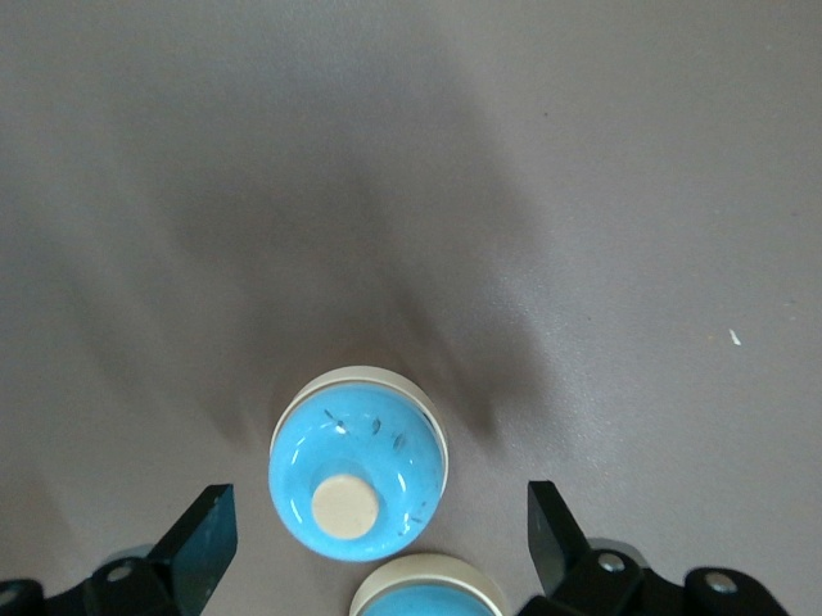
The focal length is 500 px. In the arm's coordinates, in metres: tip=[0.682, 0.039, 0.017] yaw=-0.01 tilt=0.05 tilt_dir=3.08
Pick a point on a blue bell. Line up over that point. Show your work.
Blue bell: at (358, 465)
Going straight down, the gripper lands at: (381, 490)
Gap right in the picture ≈ -0.004 m
Gap up in the picture ≈ 0.017 m
Picture right, in the arm's axes = (cos(yaw), sin(yaw)) = (cos(-0.01), sin(-0.01)) = (1.000, -0.010)
Picture up, in the arm's axes = (-sin(yaw), cos(yaw)) = (0.010, 1.000)
Move = gap right · picture right + gap up · picture up = -0.004 · (1.000, -0.010) + 0.017 · (0.010, 1.000) = (-0.004, 0.017) m
Goal = tip + move = (0.682, 0.039) + (-0.004, 0.017) = (0.678, 0.056) m
Length of the move = √((-0.004)² + 0.017²) = 0.017 m
Already lined up (within 0.02 m)? 0.017 < 0.02, so yes
